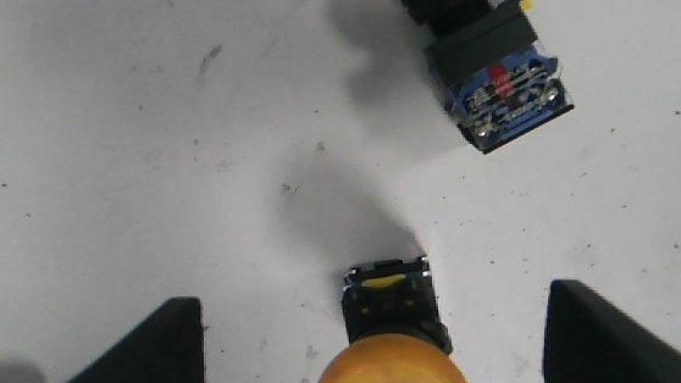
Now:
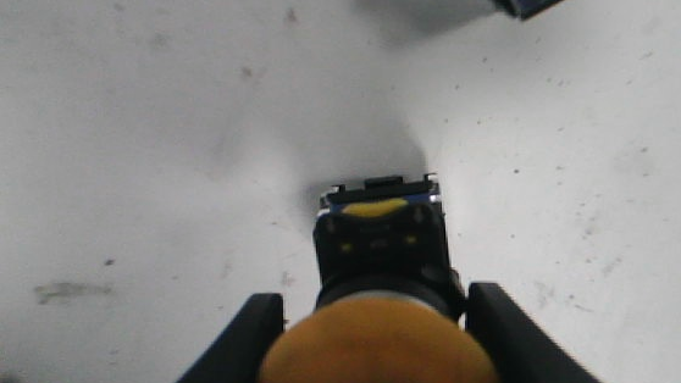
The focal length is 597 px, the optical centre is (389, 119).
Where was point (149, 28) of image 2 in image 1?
[217, 157]
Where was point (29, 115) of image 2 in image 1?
[124, 221]
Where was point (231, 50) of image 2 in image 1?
[276, 172]
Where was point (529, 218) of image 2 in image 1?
[502, 301]
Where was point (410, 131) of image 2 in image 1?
[409, 231]
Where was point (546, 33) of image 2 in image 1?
[507, 158]
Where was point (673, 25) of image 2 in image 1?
[600, 152]
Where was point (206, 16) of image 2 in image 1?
[259, 147]
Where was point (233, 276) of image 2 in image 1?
[271, 349]
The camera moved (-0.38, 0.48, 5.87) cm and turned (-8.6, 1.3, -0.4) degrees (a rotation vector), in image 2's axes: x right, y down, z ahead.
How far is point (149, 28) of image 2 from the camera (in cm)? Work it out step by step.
Same point in image 1: (217, 157)
Lens distortion: small
Corrected for the turn = (217, 157) rotated by (8.6, -1.3, 0.4) degrees = (202, 66)
Disparity in x = 202 - 149 = 53 px
Pixels from centre = 202 - 389 = -187 px
Depth = (focal length * move right - pixels from centre * move ahead) / disparity = (597 * (-0.38) - (-187) * 5.87) / 53 = (-226.86 - (-1097.69)) / 53 = 870.83 / 53 = 16.4 cm
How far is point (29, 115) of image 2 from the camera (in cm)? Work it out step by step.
Same point in image 1: (124, 221)
Lens distortion: small
Corrected for the turn = (124, 221) rotated by (8.6, -1.3, 0.4) degrees = (111, 129)
Disparity in x = 111 - 29 = 82 px
Pixels from centre = 111 - 389 = -278 px
Depth = (focal length * move right - pixels from centre * move ahead) / disparity = (597 * (-0.38) - (-278) * 5.87) / 82 = (-226.86 - (-1631.86)) / 82 = 1405 / 82 = 17.1 cm
